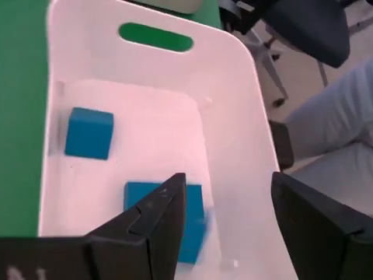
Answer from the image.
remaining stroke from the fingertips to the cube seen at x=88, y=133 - 0.07 meters
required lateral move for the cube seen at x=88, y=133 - left
